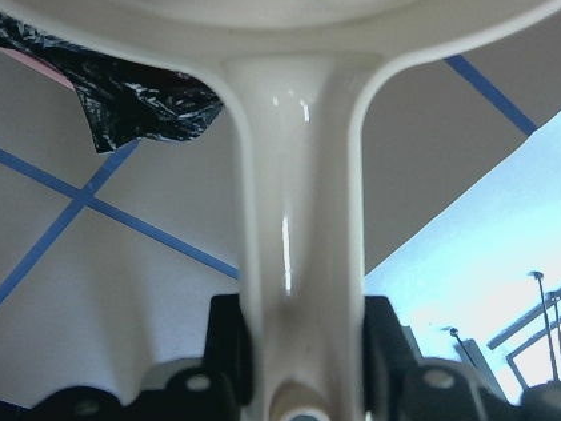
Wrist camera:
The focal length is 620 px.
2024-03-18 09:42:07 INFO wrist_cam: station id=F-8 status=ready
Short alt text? Gripper holding a glossy cream handle
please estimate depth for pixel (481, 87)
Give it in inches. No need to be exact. Estimated at 18 in.
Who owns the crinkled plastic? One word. Unknown
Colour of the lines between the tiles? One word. Blue
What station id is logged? F-8
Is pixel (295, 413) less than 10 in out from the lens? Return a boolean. true
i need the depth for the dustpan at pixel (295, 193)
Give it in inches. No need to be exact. It's about 6 in away.
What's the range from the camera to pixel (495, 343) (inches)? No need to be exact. I'd estimate 77 in.
